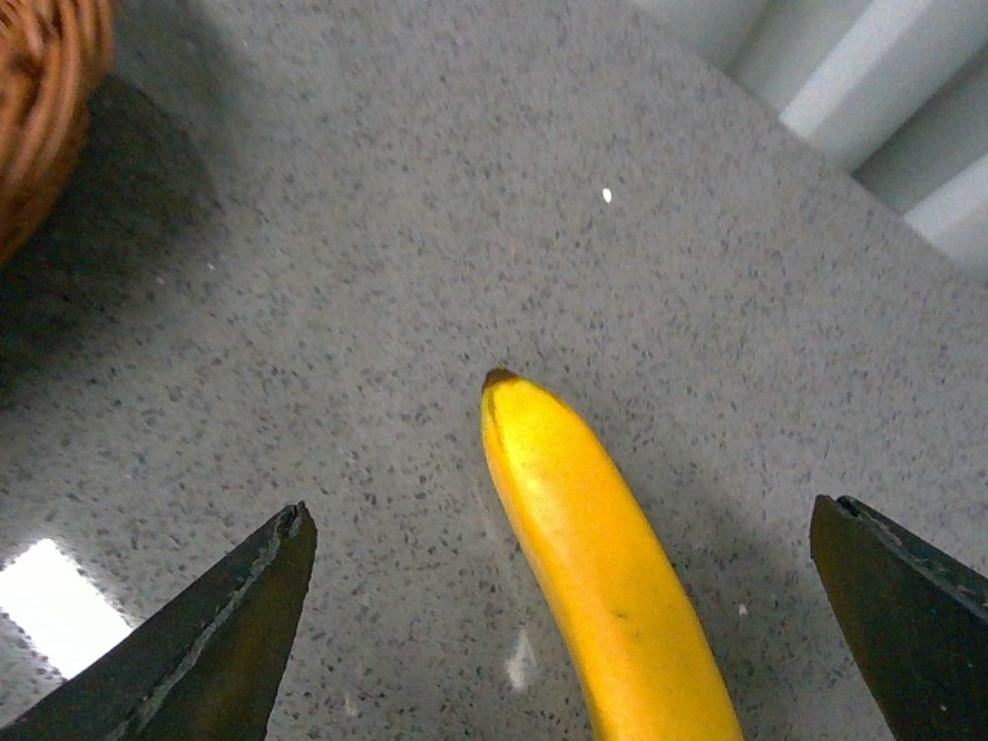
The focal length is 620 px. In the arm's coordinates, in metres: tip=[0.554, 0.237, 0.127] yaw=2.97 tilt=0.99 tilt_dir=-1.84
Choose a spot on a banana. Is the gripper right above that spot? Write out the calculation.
Banana: at (595, 558)
Where the gripper would land: (469, 588)
Gap right in the image ≈ 0.028 m
Gap up in the image ≈ 0.004 m
Image right, in the arm's axes = (cos(yaw), sin(yaw)) = (cos(2.97), sin(2.97)) = (-0.985, 0.171)
Image up, in the arm's axes = (-sin(yaw), cos(yaw)) = (-0.171, -0.985)
Move = gap right × image right + gap up × image up = 0.028 × (-0.985, 0.171) + 0.004 × (-0.171, -0.985) = (-0.028, 0.001) m
New position = tip + move = (0.554, 0.237) + (-0.028, 0.001) = (0.526, 0.238) m
Distance to move = √((-0.028)² + 0.001²) = 0.028 m
Lined up (within 0.02 m)? 0.028 ≥ 0.02, so no
